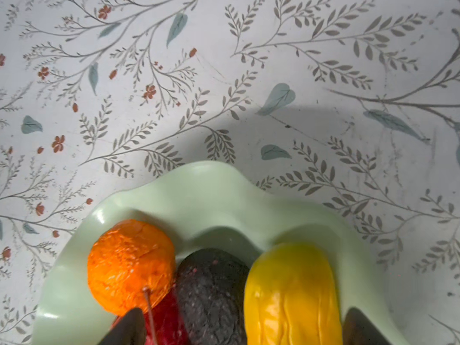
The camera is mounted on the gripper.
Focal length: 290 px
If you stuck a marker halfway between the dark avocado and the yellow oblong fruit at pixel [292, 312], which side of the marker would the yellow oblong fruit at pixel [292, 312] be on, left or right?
right
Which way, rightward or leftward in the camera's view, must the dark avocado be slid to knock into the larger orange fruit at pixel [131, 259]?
leftward
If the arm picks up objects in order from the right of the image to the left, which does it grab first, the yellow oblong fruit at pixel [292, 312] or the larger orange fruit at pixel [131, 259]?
the yellow oblong fruit
